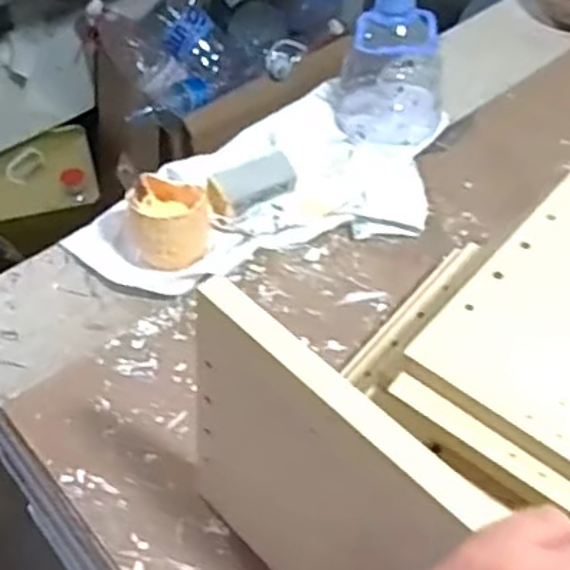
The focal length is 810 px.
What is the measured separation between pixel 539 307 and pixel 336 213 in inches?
8.77

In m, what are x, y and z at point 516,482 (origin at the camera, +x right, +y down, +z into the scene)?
(0.119, 0.102, 0.431)

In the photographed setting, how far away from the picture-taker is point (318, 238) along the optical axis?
66.8 cm

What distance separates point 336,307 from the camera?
0.630 metres

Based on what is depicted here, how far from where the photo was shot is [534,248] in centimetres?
50.9

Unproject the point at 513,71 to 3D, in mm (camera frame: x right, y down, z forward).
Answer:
(237, -223, 878)

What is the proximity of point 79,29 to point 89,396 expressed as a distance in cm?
119.7

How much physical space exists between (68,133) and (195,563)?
133.1cm

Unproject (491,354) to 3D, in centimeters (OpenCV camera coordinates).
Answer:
(11.4, 3.9, 46.2)

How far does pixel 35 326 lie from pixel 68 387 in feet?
0.230

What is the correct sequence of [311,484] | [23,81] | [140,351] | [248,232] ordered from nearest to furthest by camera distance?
[311,484]
[140,351]
[248,232]
[23,81]

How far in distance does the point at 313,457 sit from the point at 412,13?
1.290 ft

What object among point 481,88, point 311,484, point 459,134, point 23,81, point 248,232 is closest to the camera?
point 311,484

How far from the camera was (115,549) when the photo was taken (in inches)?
19.73

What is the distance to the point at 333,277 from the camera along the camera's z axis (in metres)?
0.652

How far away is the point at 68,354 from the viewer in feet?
1.953

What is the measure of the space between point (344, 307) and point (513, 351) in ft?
0.603

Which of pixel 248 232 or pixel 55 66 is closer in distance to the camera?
pixel 248 232

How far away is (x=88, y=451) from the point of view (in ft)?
1.782

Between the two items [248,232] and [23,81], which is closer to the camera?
[248,232]

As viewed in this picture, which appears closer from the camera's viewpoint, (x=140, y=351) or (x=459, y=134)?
(x=140, y=351)

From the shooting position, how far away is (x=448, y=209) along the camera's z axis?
2.318ft

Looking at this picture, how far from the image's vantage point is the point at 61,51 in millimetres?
1564
